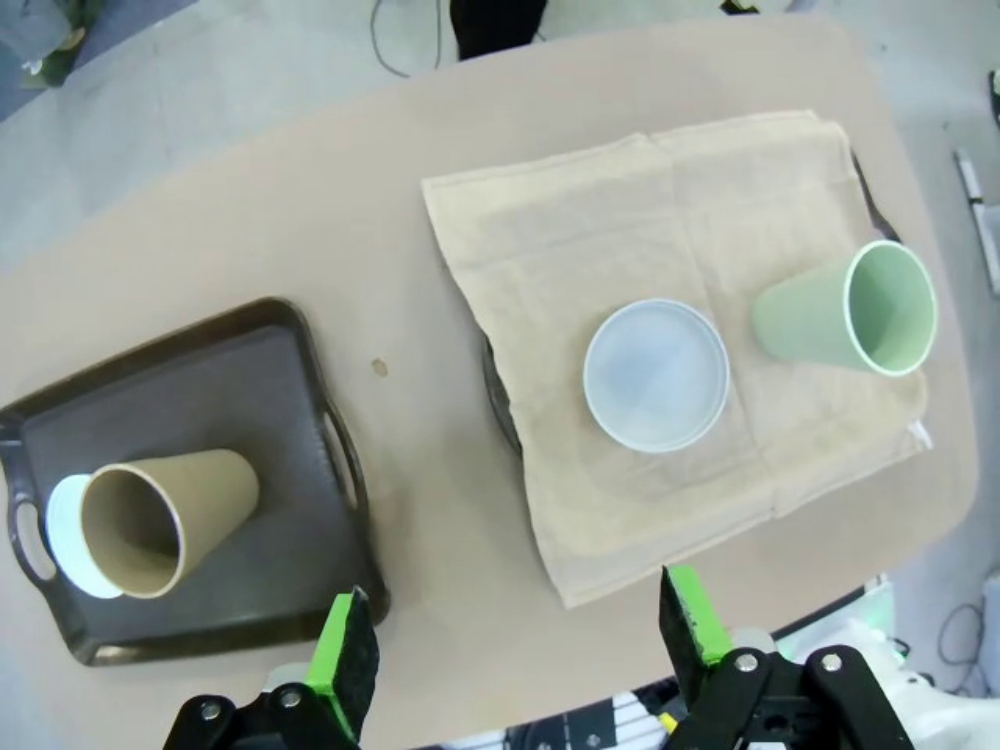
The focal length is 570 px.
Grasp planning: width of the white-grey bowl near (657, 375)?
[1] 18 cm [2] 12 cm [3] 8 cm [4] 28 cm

2

